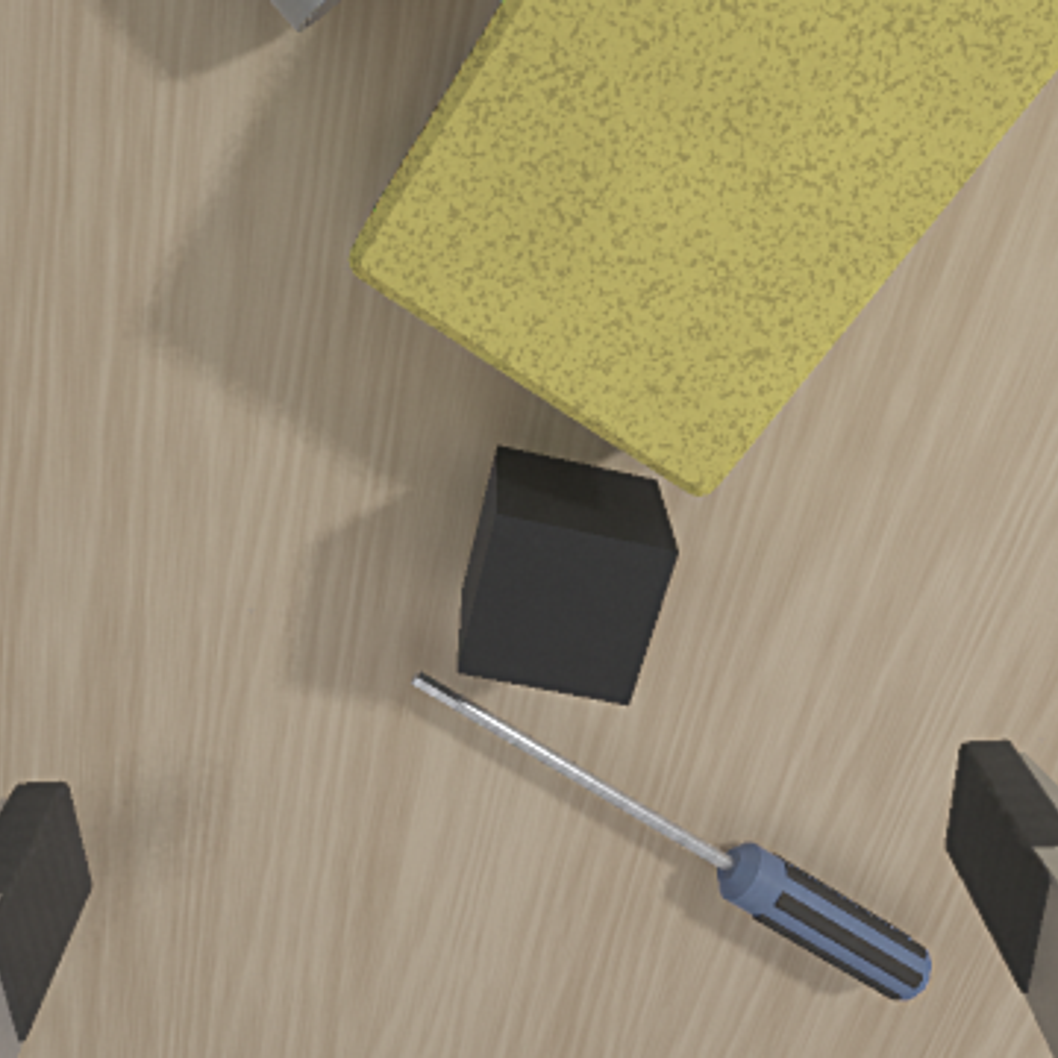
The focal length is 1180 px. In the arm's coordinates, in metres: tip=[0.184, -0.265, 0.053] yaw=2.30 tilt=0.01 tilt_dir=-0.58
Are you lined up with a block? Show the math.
Block: at (565, 577)
Where the gripper would land: (514, 548)
Gap right in the image ≈ 0.008 m
Gap up in the image ≈ -0.006 m
Image right, in the arm's axes = (cos(yaw), sin(yaw)) = (cos(2.30), sin(2.30)) = (-0.666, 0.746)
Image up, in the arm's axes = (-sin(yaw), cos(yaw)) = (-0.746, -0.666)
Move = gap right × image right + gap up × image up = 0.008 × (-0.666, 0.746) + (-0.006) × (-0.746, -0.666) = (-0.001, 0.010) m
Goal = tip + move = (0.184, -0.265) + (-0.001, 0.010) = (0.183, -0.255) m
Length of the move = √((-0.001)² + 0.010²) = 0.010 m
Lined up (within 0.02 m)? 0.010 < 0.02, so yes
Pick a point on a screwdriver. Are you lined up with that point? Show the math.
Screwdriver: at (750, 877)
Where the gripper would land: (514, 548)
Gap right in the image ≈ 0.046 m
Gap up in the image ≈ -0.087 m
Image right, in the arm's axes = (cos(yaw), sin(yaw)) = (cos(2.30), sin(2.30)) = (-0.666, 0.746)
Image up, in the arm's axes = (-sin(yaw), cos(yaw)) = (-0.746, -0.666)
Move = gap right × image right + gap up × image up = 0.046 × (-0.666, 0.746) + (-0.087) × (-0.746, -0.666) = (0.034, 0.092) m
Goal = tip + move = (0.184, -0.265) + (0.034, 0.092) = (0.218, -0.173) m
Length of the move = √(0.034² + 0.092²) = 0.098 m
Lined up (within 0.02 m)? 0.098 ≥ 0.02, so no
